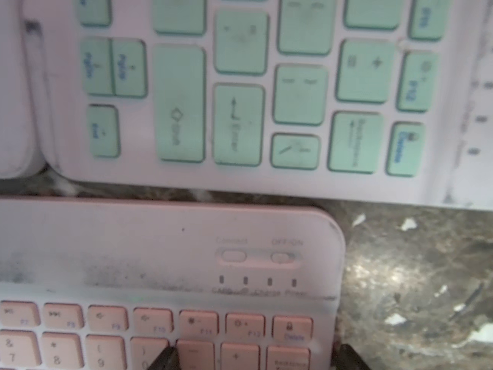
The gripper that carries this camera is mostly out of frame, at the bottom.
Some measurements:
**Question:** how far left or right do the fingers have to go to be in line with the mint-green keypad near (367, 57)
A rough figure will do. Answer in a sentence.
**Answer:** The side offset from the fingertips to the mint-green keypad near (367, 57) works out to 3 cm to the right.

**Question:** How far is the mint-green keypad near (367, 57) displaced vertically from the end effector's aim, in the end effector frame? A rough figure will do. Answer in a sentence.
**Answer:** From the hand camera's perspective, the mint-green keypad near (367, 57) is offset from the gripper centerline by 9 cm up.

